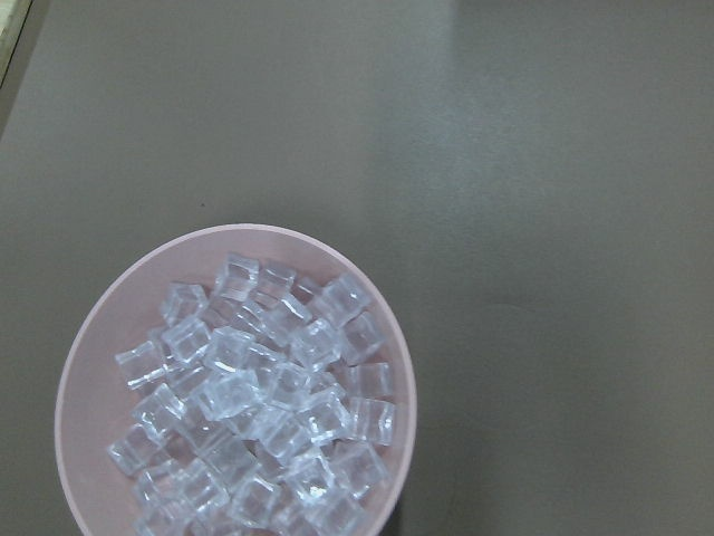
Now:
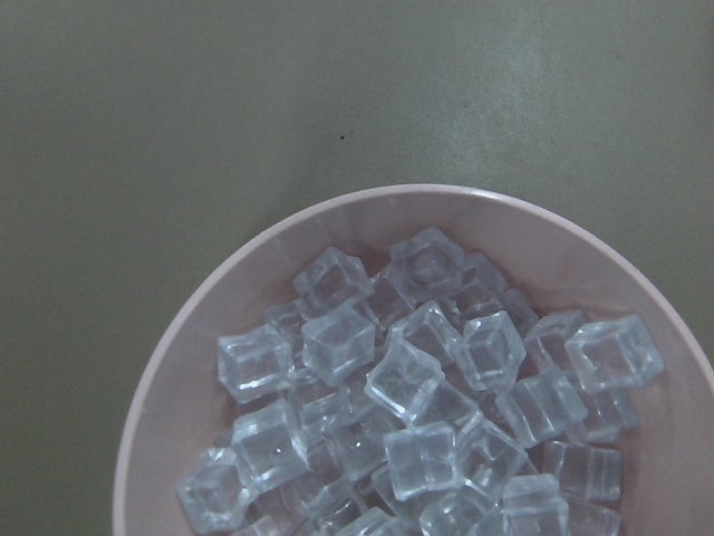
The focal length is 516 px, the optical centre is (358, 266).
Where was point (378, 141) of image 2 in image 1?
[229, 198]
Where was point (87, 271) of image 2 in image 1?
[52, 340]
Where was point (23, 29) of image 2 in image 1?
out of view
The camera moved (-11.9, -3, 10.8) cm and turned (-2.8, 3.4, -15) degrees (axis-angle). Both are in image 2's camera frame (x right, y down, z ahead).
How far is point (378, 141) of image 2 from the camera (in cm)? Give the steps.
Same point in image 1: (229, 198)
Lens distortion: small
Corrected for the turn = (229, 198) rotated by (2.8, -3.4, 15) degrees = (221, 135)
Parallax in x = 221 - 378 = -157 px
Pixels from centre = 221 - 358 = -137 px
Depth = (focal length * move right - pixels from centre * move ahead) / parallax = (516 * (-11.9) - (-137) * 10.8) / (-157) = (-6140.4 - (-1479.6)) / (-157) = -4660.8 / (-157) = 29.7 cm
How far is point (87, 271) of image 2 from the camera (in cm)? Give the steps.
Same point in image 1: (52, 340)
Lens distortion: small
Corrected for the turn = (52, 340) rotated by (2.8, -3.4, 15) degrees = (4, 228)
Parallax in x = 4 - 87 = -83 px
Pixels from centre = 4 - 358 = -354 px
Depth = (focal length * move right - pixels from centre * move ahead) / parallax = (516 * (-11.9) - (-354) * 10.8) / (-83) = (-6140.4 - (-3823.2)) / (-83) = -2317.2 / (-83) = 27.9 cm
